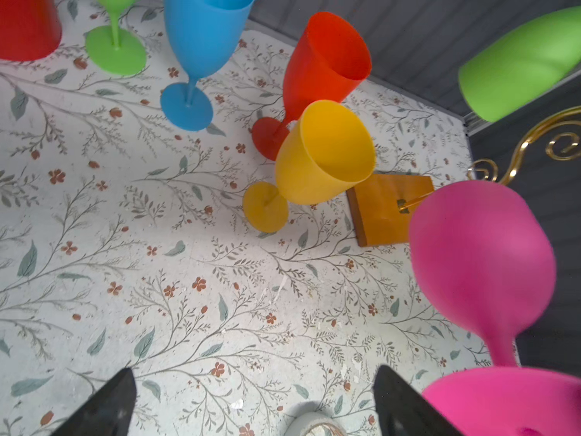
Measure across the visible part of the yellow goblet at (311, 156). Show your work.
Physical size: about 17.9 cm
Opposite edges: (244, 196), (364, 126)
Size in the image = sqrt((364 - 244)^2 + (196 - 126)^2) = 139 px
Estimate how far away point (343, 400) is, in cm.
35.9
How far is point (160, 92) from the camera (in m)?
0.371
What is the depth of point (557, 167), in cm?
56.5
